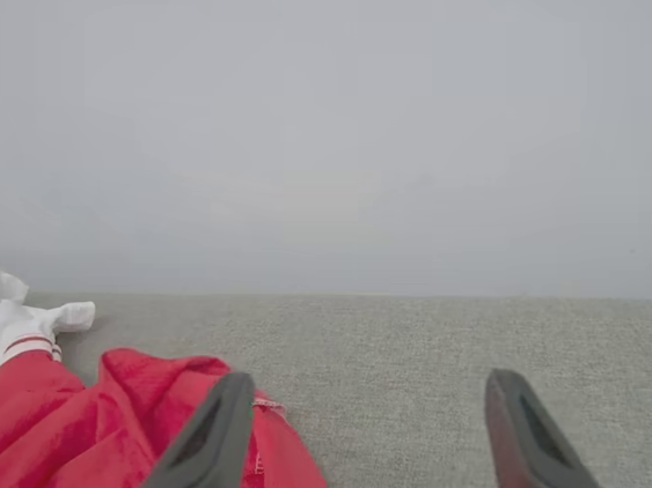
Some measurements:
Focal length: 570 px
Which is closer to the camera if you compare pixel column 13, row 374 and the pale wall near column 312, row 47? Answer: pixel column 13, row 374
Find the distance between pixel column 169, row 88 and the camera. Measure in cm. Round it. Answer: 46
